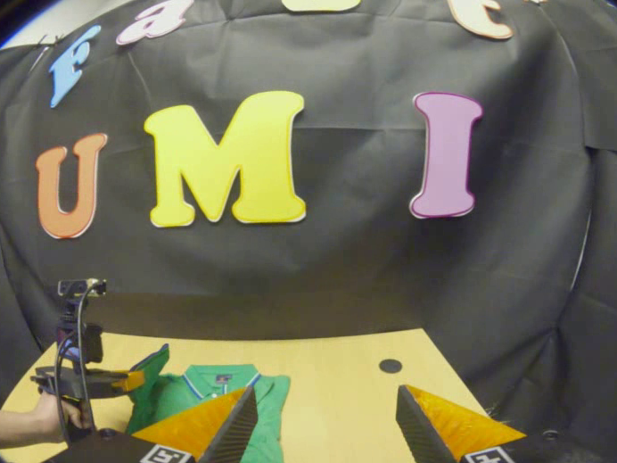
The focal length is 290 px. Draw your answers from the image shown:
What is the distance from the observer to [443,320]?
65.0 centimetres

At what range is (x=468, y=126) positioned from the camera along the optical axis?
508mm

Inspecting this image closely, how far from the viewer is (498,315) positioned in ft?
1.971

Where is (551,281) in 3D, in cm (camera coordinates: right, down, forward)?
(66.1, 13.0, 55.5)

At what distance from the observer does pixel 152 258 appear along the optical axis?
60.5 cm

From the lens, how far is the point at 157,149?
56.6 centimetres

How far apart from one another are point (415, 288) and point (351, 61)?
0.630m

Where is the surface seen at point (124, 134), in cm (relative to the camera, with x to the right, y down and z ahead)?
(-45.5, -28.7, 55.6)

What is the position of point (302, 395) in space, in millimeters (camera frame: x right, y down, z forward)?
(-18, 373, 486)

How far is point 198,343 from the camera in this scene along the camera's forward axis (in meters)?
0.658

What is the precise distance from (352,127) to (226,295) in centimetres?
50.6

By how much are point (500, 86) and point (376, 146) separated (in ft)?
1.280

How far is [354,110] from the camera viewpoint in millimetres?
545

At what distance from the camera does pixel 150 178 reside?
580 mm

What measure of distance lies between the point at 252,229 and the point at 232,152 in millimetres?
191

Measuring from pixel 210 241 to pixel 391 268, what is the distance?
1.348 ft

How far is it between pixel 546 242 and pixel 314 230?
1.951 ft

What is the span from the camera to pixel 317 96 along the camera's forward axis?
543mm
